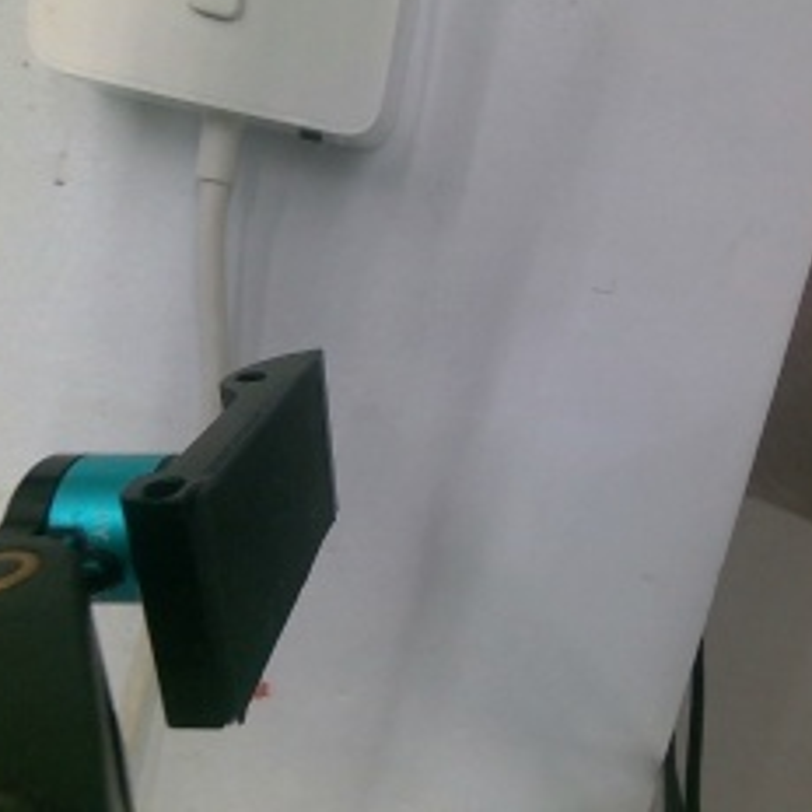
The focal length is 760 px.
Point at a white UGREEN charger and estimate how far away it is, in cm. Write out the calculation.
Location: (271, 47)
Opposite edges: (40, 57), (404, 57)
Size in pixels = 404 - 40 = 364 px
True size ≈ 8.6 cm
Distance = focal length × true size / size in pixels = 760 × 8.6 / 364 = 18.0 cm
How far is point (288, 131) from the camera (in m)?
0.196
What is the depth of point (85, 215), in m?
0.215
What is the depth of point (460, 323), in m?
0.229
